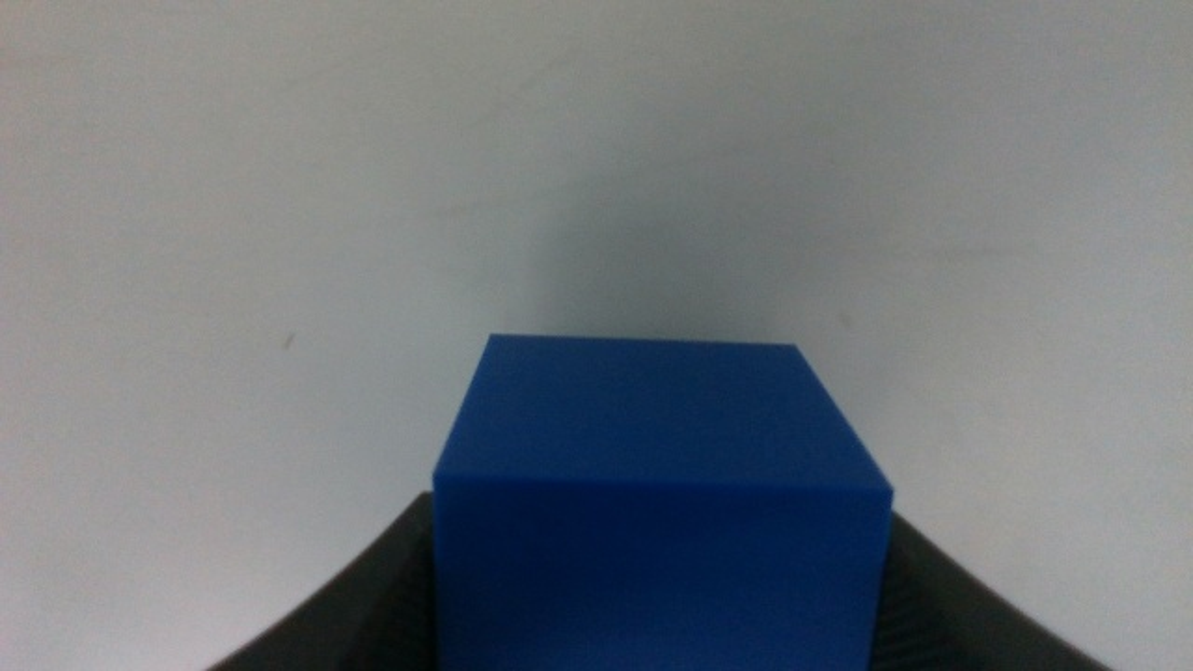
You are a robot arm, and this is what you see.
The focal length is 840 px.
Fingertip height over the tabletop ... 1.9 inches.
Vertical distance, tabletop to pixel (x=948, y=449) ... 0.0 inches.
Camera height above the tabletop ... 5.9 inches.
